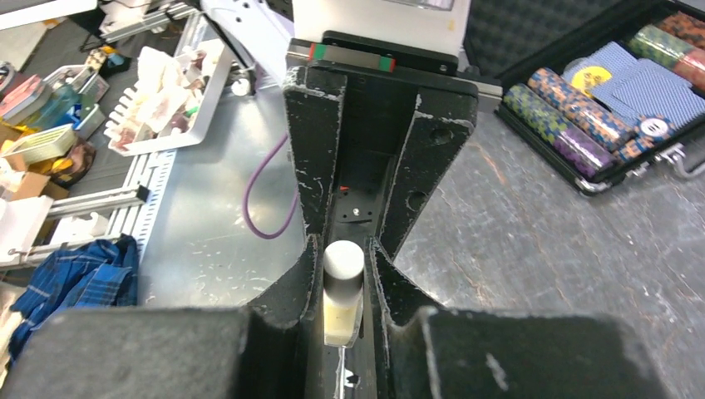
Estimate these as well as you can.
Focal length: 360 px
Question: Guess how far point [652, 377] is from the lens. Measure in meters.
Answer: It's roughly 0.031 meters from the lens.

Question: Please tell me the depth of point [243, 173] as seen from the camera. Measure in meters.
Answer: 0.685 meters.

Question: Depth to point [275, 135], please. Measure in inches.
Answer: The camera is 27.8 inches from point [275, 135].

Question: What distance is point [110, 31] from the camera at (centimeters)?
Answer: Somewhere near 113.1 centimeters.

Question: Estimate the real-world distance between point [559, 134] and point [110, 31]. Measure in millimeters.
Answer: Looks like 1309 millimeters.

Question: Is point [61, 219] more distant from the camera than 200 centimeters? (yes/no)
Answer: No.

